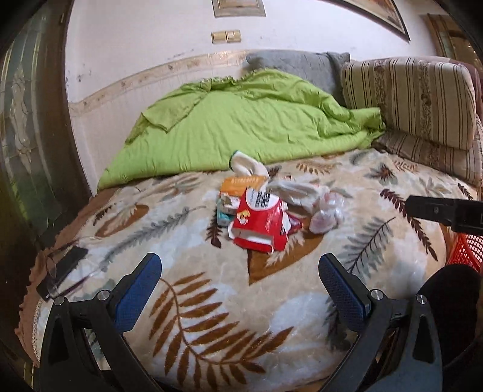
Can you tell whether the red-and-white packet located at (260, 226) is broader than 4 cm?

Yes

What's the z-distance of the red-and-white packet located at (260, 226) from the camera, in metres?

~0.257 m

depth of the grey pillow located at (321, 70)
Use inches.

~31.9 in

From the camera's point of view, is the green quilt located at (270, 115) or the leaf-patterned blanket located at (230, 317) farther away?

The green quilt

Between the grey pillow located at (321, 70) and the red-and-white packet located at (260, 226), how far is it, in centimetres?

~106.8 cm

